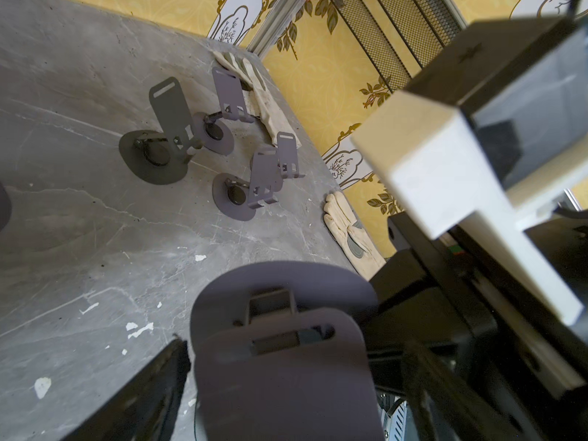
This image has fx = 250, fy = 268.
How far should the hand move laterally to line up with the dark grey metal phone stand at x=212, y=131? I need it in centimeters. left: 14.0 centimeters
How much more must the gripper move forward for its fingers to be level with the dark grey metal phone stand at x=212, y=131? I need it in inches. 15.4 inches
